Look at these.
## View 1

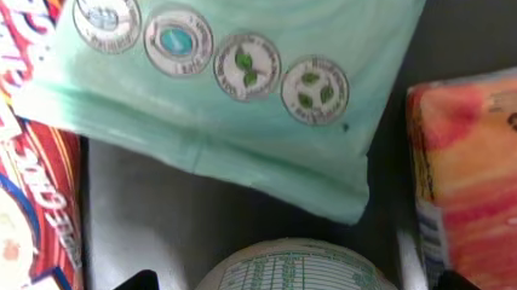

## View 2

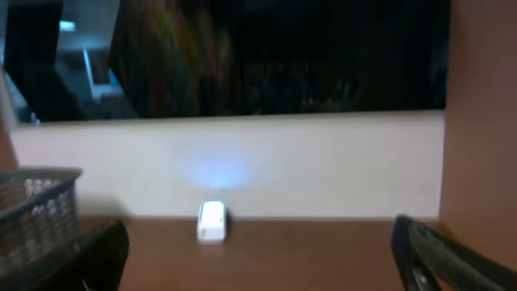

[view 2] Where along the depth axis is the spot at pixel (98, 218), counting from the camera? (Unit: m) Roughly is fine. approximately 1.04 metres
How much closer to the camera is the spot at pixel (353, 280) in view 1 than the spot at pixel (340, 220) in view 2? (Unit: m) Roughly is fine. 0.84 metres
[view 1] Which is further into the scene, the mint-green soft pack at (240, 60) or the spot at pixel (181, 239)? the spot at pixel (181, 239)
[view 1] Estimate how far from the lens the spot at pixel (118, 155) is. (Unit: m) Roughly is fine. approximately 0.11 metres
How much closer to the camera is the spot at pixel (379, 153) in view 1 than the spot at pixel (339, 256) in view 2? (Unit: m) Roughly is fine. 0.65 metres
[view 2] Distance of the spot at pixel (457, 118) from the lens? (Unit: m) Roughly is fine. approximately 0.75 metres
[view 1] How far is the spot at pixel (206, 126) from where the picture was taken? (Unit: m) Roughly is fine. approximately 0.09 metres
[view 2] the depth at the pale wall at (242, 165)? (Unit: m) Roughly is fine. approximately 0.93 metres
